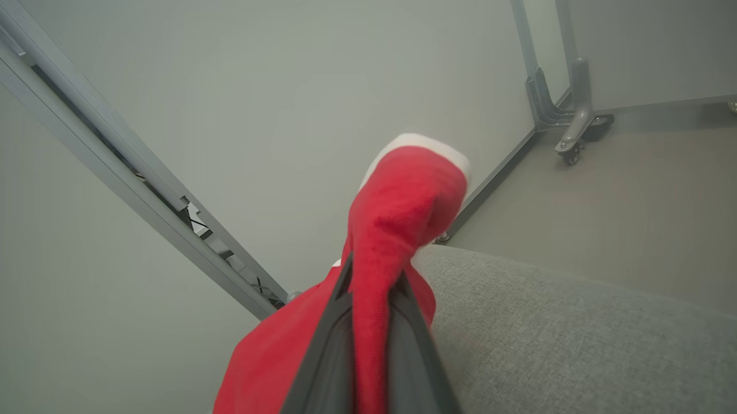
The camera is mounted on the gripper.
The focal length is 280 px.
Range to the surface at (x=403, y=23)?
57.0 centimeters
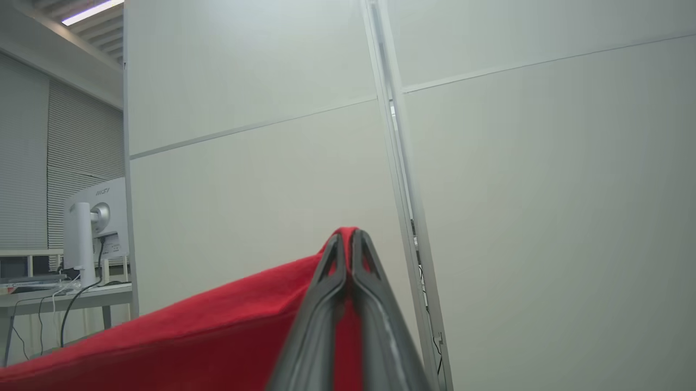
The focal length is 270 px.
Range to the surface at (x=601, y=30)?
73.5 centimeters
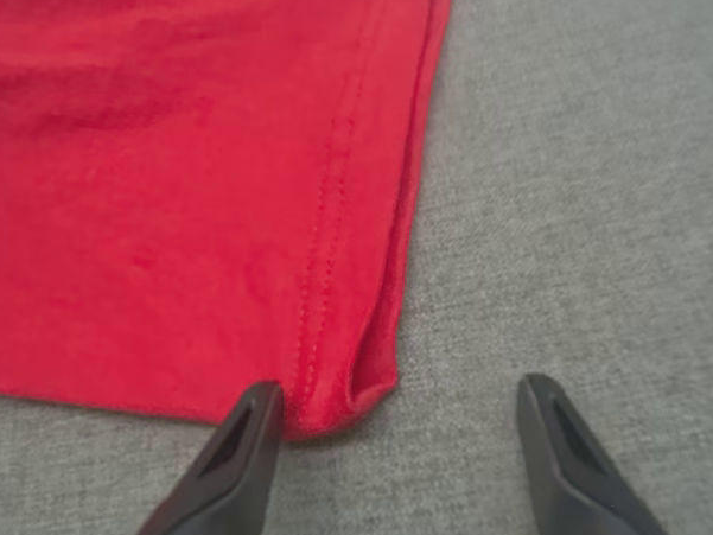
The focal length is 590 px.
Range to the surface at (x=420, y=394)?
10.8 centimeters
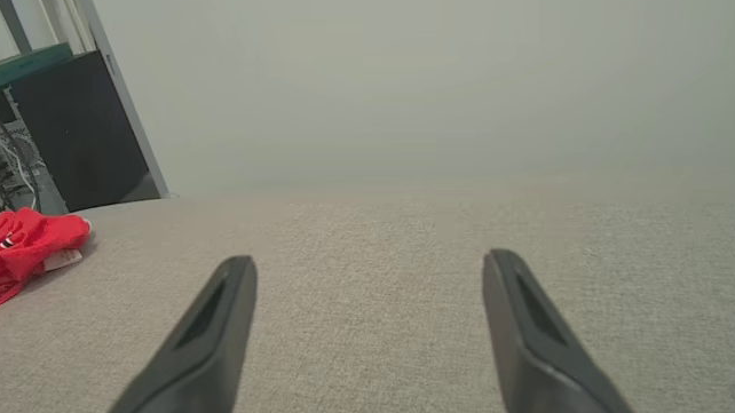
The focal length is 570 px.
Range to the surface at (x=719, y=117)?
68.2 centimeters
